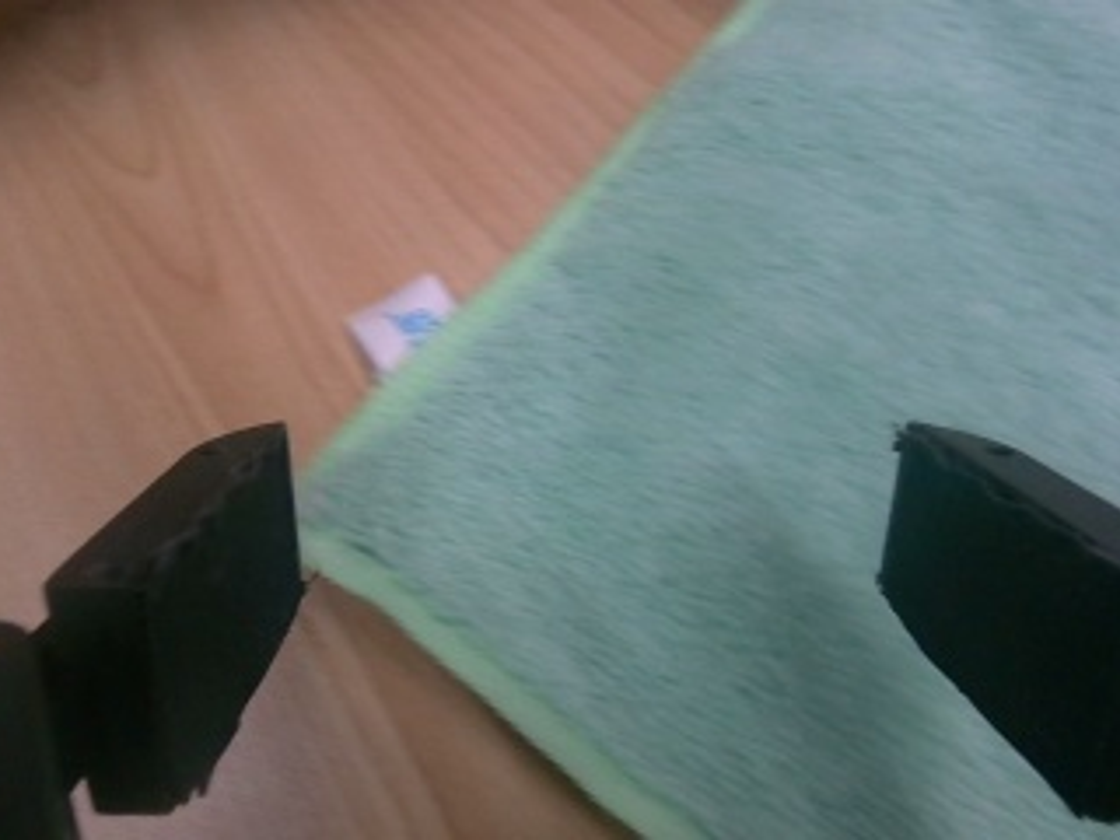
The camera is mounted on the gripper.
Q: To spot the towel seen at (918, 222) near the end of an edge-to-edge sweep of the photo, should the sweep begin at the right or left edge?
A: left
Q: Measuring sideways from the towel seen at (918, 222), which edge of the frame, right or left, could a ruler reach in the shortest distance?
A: right
